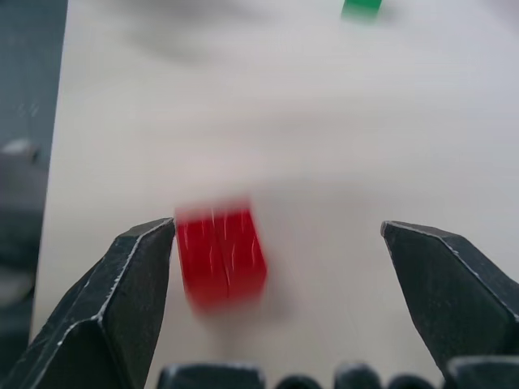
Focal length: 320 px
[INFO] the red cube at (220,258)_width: 3.1 cm
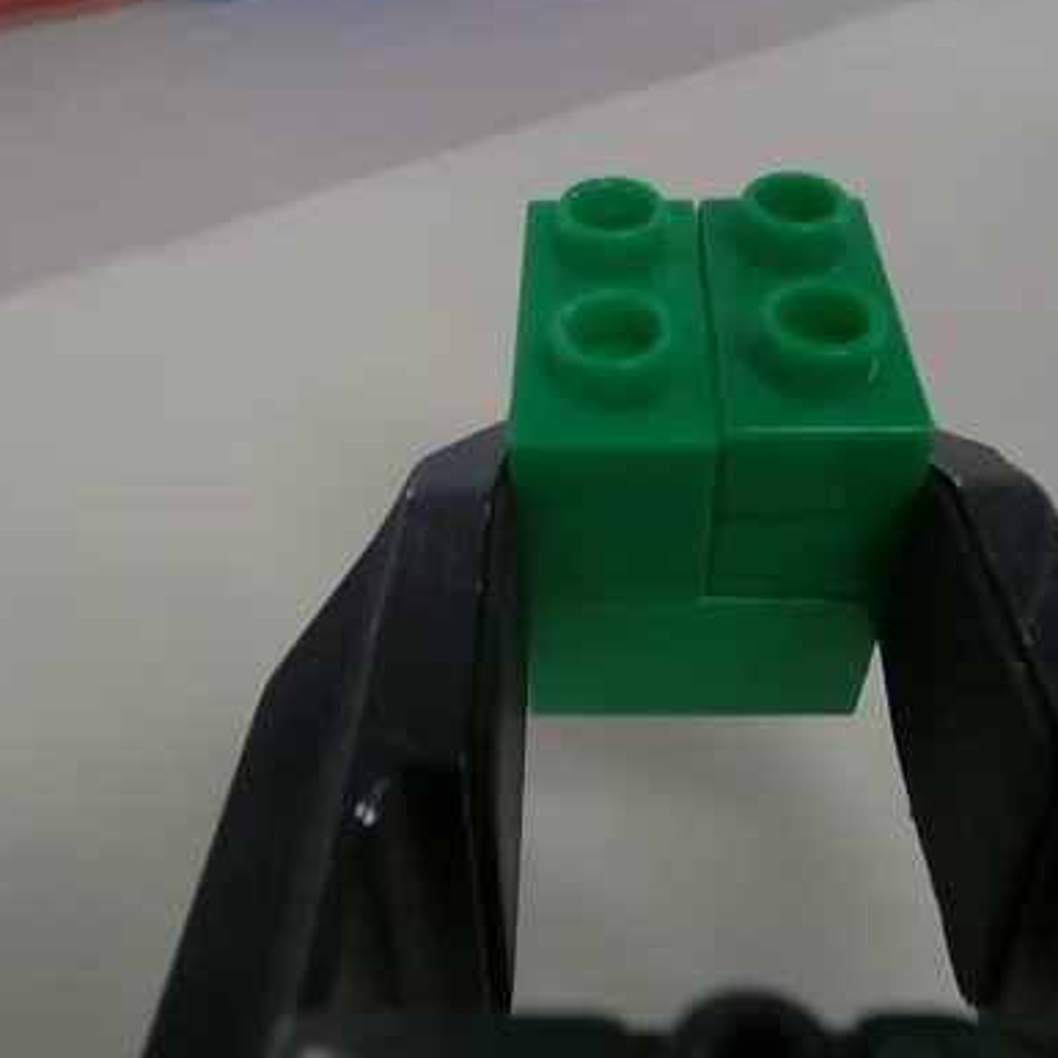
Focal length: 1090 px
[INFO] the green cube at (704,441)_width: 3.1 cm
